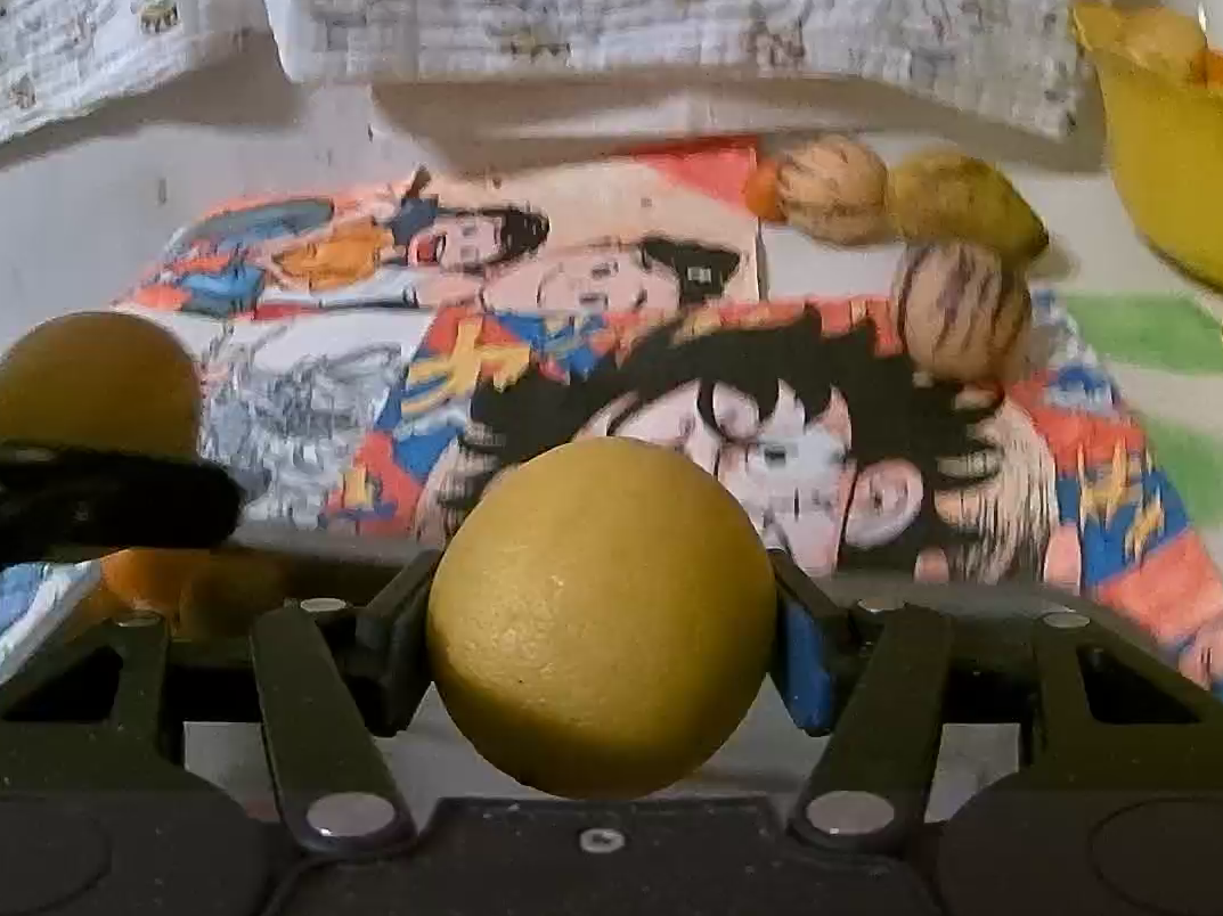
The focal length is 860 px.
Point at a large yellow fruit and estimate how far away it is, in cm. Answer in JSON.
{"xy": [602, 610], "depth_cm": 10.3}
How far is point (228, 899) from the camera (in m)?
0.044
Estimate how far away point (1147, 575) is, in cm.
18.4
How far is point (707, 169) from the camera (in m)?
0.465
